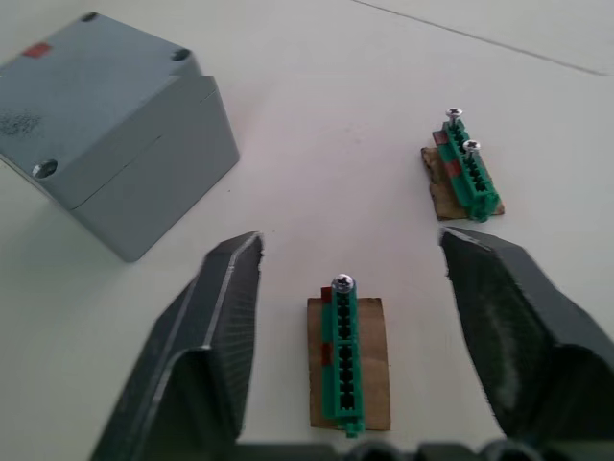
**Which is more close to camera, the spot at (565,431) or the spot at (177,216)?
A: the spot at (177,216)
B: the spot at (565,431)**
B

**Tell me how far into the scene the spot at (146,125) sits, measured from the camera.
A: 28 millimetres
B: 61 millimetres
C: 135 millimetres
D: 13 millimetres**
C

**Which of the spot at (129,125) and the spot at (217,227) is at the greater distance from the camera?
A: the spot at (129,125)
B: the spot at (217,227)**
B

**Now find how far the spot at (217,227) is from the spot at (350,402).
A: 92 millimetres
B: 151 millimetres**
A

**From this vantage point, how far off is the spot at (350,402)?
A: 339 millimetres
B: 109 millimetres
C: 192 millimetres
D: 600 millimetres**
B

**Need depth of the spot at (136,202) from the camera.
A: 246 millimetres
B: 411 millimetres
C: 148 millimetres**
C

